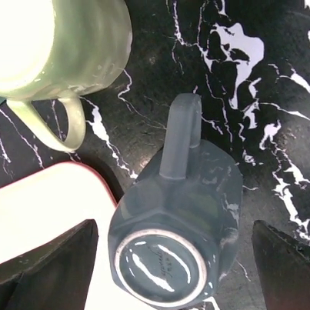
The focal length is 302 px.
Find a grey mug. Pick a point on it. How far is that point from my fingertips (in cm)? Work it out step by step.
Where the fingertips would meet: at (174, 227), depth ≈ 14.9 cm
Grey mug: at (175, 231), depth ≈ 14.2 cm
Ahead = object depth - fingertip depth = 14.2 - 14.9 = -0.7 cm
Right of the fingertips ≈ 0.1 cm
Down from the fingertips ≈ 0.1 cm
Straight-line distance = sqrt(ahead^2 + right^2 + down^2) = sqrt((-0.7)^2 + 0.1^2 + 0.1^2) = 0.7 cm
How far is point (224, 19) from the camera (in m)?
0.204
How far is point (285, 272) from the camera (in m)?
0.103
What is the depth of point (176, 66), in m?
0.221
